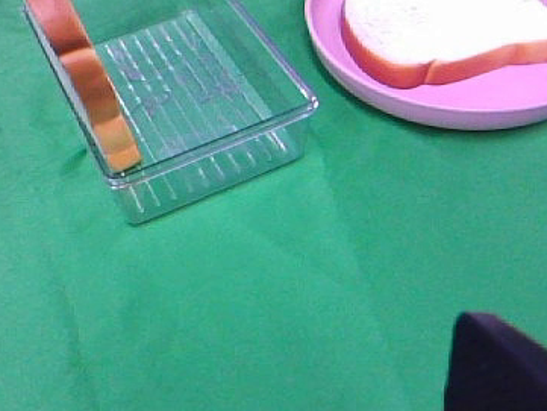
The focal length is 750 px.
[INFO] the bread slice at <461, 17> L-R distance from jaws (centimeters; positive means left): -17.7
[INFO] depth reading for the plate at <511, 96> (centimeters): 48.5
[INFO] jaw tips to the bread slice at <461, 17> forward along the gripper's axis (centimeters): 40.7
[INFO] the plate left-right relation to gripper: right
